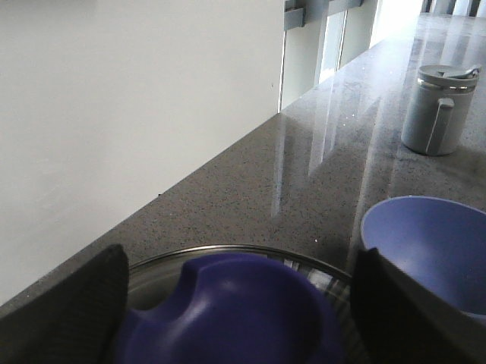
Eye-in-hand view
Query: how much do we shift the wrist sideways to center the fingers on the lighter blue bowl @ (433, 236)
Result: right 20.2 centimeters
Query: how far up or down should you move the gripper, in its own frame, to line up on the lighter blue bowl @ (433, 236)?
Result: down 13.5 centimeters
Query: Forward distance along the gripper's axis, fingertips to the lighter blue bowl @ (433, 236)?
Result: 24.4 centimeters
